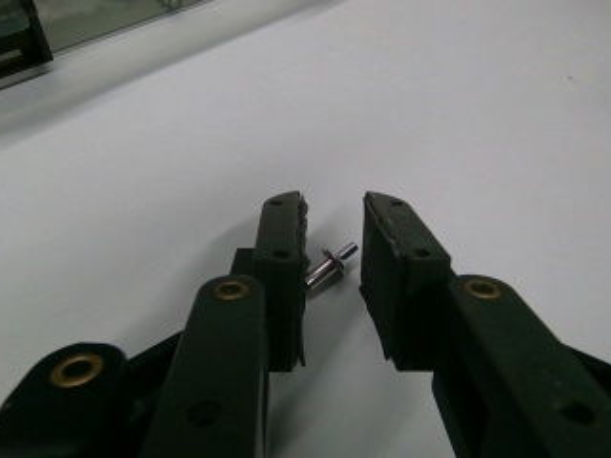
The small metal pin at x=327, y=268 lies at roughly 11 centimeters from the camera.
Relative to the camera, the surface at x=373, y=117 sits at a depth of 14 centimeters.
A straight line from the surface at x=312, y=321 to the surface at x=233, y=46 would be 10 centimeters long.
Looking through the camera, the surface at x=144, y=46 is about 14 centimeters away.
Measured in 3D, the distance from the surface at x=126, y=168 to the small metal pin at x=327, y=268 is 6 centimeters.
